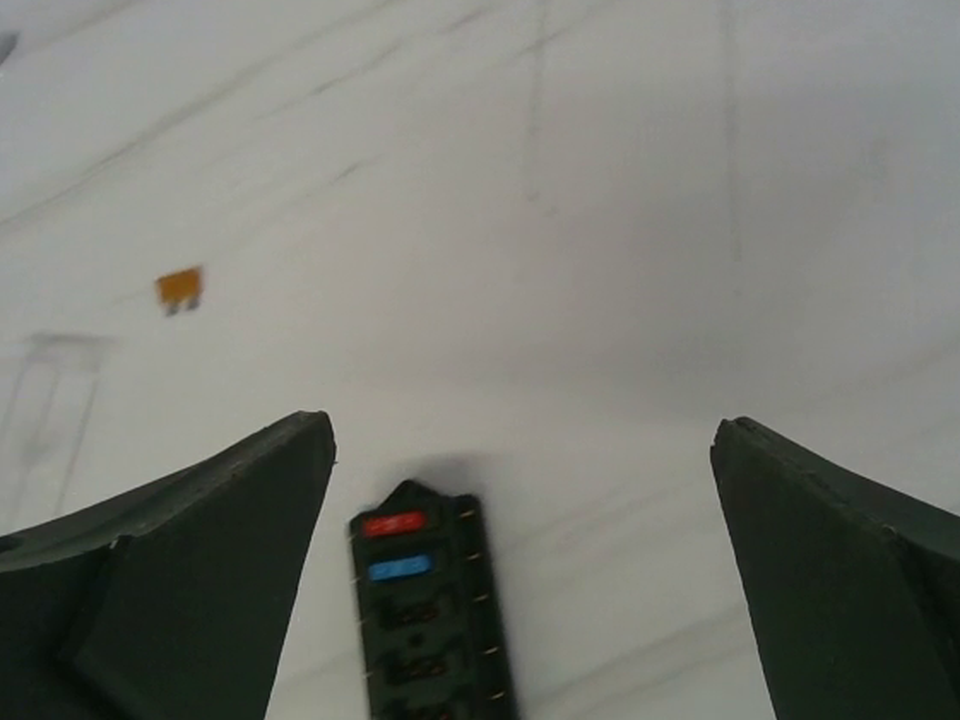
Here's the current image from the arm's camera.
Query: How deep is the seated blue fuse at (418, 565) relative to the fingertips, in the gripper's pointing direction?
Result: 8 mm
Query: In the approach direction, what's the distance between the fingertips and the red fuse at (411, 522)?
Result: 22 mm
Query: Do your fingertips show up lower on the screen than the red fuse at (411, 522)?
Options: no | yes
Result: no
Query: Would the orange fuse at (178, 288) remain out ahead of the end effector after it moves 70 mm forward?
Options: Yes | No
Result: Yes
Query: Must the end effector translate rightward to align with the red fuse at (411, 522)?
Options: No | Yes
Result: No
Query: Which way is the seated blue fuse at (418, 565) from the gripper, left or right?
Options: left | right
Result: left
